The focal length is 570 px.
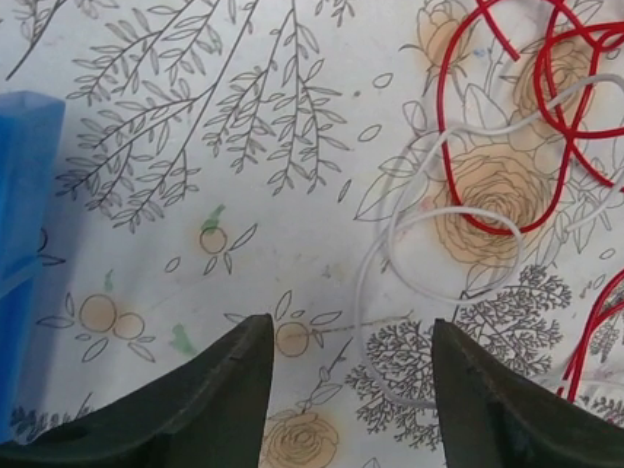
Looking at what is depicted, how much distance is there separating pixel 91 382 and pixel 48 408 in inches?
0.67

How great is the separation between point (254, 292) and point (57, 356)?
0.065 m

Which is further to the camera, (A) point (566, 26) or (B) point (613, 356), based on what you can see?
(B) point (613, 356)

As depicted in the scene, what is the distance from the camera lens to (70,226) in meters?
0.173

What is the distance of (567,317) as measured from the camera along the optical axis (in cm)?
19.5

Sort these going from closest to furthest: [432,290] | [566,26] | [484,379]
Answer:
[484,379], [566,26], [432,290]

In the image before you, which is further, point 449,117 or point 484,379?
point 449,117

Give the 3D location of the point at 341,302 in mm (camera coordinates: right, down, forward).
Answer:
(10, 22, 187)

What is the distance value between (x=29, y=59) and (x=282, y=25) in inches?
2.66

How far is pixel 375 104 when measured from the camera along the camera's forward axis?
0.169 meters

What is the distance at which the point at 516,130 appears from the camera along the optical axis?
0.572ft

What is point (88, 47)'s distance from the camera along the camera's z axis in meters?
0.159

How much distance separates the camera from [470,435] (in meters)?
0.097

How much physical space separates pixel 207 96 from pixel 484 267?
4.02 inches

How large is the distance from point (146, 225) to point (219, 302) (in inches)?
1.28

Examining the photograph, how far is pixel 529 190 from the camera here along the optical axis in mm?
180

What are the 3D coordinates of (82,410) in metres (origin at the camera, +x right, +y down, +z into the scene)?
(-0.075, 0.058, 0.191)

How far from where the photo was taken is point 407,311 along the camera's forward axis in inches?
7.45

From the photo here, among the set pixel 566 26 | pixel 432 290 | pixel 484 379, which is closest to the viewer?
pixel 484 379

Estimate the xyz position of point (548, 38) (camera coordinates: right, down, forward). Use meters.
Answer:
(0.069, -0.057, 0.165)

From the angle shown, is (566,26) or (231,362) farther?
(566,26)

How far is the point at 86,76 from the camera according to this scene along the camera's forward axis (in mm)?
162

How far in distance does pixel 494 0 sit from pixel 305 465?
166 mm
